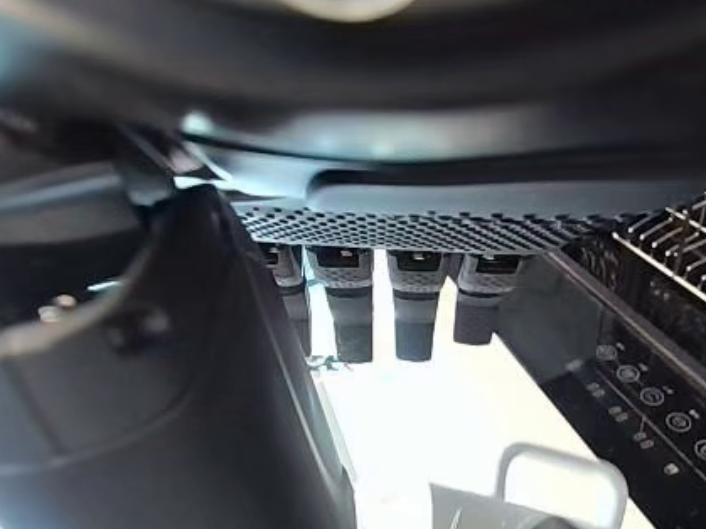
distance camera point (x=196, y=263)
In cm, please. About 5.8 cm
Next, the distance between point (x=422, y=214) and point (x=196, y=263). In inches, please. About 1.3 in
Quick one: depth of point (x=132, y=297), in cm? About 5.2 cm
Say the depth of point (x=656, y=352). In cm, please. About 35.7 cm
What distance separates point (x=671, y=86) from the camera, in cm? About 4.9 cm
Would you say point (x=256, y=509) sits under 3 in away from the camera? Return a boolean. True
